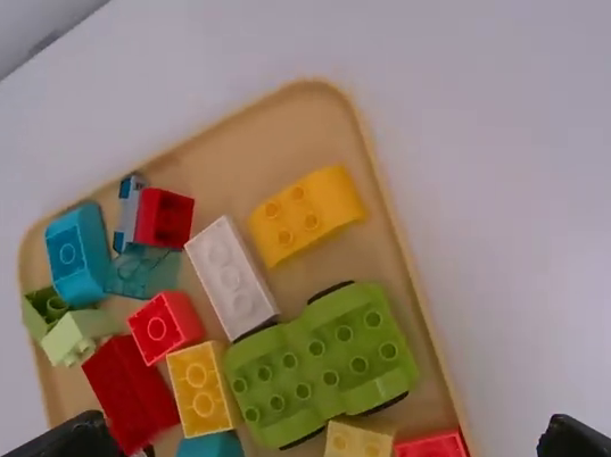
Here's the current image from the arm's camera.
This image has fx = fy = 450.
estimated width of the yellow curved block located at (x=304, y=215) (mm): 32
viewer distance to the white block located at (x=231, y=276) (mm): 247
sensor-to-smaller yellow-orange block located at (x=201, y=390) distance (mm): 242
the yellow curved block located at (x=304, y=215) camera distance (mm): 224
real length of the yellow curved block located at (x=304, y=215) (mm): 60
